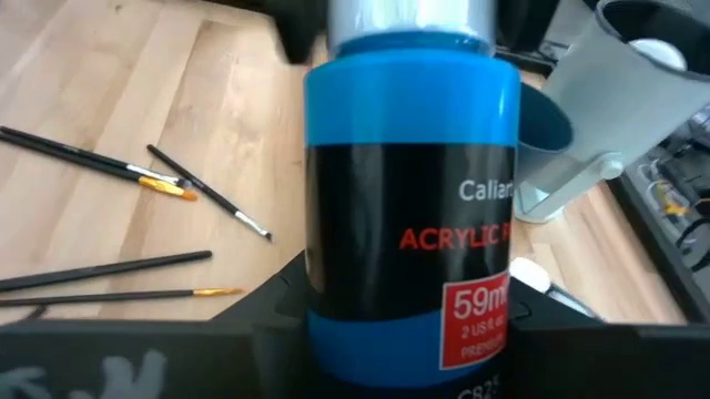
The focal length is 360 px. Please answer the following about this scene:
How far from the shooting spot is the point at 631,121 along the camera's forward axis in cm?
26.3

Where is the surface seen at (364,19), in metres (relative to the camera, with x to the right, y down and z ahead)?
(0.002, -0.031, 0.060)

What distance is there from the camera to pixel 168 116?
0.342 m

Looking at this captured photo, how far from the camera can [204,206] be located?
0.298 metres

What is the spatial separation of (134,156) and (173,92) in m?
0.089

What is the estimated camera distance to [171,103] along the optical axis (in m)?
0.353

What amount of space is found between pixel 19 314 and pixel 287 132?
24.9 centimetres

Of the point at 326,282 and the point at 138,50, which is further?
the point at 138,50

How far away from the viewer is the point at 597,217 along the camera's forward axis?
1.377ft

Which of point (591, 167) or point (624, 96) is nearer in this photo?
point (624, 96)

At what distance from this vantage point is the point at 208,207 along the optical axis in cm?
29.9

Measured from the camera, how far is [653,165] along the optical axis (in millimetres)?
2082

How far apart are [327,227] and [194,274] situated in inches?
9.39

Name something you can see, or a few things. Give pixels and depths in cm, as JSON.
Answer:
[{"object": "blue paint bottle", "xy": [411, 188], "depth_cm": 5.5}]

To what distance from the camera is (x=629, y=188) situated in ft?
1.435

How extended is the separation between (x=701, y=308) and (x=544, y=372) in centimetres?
45.3

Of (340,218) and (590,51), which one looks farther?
(590,51)

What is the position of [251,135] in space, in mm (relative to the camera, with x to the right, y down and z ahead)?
(-99, -65, 355)
